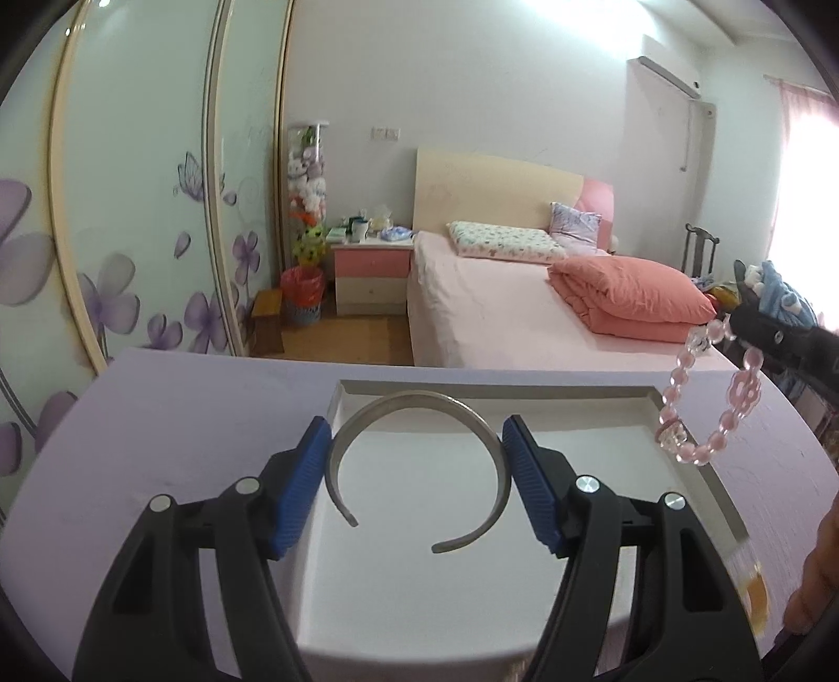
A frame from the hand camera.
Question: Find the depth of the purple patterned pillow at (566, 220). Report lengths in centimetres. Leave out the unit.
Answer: 190.5

